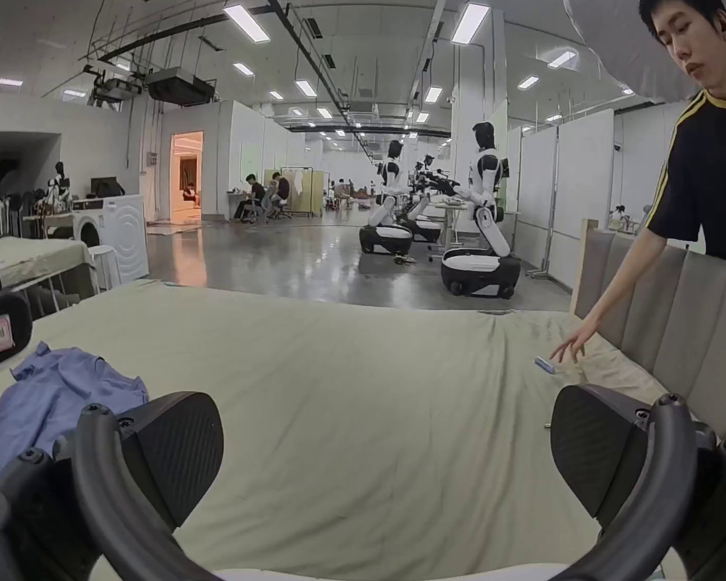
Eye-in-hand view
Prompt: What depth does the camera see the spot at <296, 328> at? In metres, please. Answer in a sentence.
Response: From the viewpoint of this photo, the spot at <296, 328> is 0.881 m away.

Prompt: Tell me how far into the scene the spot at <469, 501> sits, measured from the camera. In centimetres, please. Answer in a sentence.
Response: The spot at <469, 501> sits 34.7 cm from the camera.

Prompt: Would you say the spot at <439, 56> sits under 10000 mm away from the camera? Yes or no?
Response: Yes.

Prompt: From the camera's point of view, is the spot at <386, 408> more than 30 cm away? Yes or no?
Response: Yes.

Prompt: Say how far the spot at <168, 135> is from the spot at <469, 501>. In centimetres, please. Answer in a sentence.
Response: The actual distance between the spot at <168, 135> and the spot at <469, 501> is close to 896.2 cm.

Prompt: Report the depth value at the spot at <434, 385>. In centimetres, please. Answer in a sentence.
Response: The range from the camera to the spot at <434, 385> is 63.4 cm.

